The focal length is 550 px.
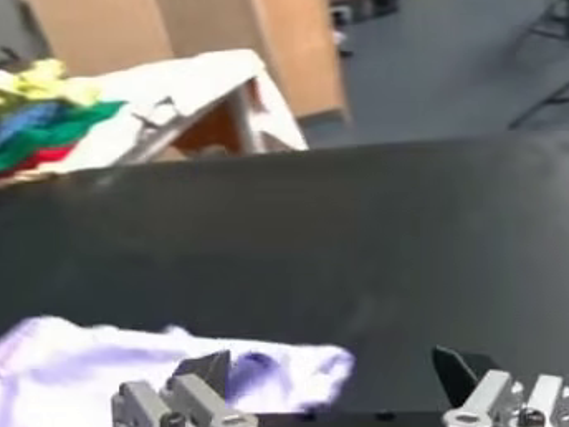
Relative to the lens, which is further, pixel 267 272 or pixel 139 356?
pixel 267 272

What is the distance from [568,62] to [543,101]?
23.45 inches

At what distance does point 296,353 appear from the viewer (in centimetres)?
33.8

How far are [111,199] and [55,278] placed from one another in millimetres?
132

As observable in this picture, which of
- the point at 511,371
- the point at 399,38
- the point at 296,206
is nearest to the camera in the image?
the point at 511,371

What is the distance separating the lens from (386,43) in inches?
145.87

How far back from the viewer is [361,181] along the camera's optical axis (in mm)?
514

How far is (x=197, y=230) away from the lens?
501mm

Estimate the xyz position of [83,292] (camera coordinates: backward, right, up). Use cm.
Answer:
(-45.6, -16.6, -6.5)

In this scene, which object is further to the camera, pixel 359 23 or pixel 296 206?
pixel 359 23

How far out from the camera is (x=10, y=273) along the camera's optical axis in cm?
50.4

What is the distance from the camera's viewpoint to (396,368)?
0.32 metres

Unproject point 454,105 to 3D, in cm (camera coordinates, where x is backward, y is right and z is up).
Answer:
(-261.3, 81.9, 52.1)

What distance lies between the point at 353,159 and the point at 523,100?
2.27 m

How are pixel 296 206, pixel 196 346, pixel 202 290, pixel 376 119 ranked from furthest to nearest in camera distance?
pixel 376 119 → pixel 296 206 → pixel 202 290 → pixel 196 346

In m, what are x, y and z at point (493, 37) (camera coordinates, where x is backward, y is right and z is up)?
(-3.349, 1.297, 1.089)

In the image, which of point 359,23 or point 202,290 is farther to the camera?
point 359,23

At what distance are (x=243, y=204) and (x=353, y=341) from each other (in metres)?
0.22

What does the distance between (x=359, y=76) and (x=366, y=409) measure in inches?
122.73

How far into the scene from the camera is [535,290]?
348 mm

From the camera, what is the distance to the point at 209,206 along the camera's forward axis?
0.54 metres

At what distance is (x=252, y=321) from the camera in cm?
37.9

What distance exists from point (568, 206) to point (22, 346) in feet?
1.38
